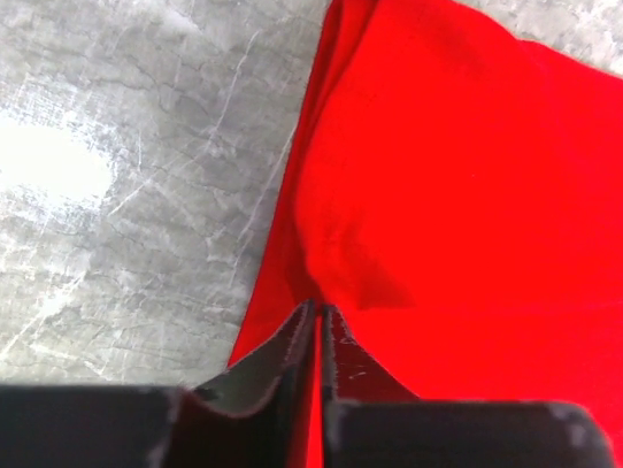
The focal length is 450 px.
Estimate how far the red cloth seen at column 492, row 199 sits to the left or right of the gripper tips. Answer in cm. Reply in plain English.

Estimate: 7 cm to the right.

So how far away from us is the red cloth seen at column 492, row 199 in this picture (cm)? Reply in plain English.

I'd estimate 18 cm.

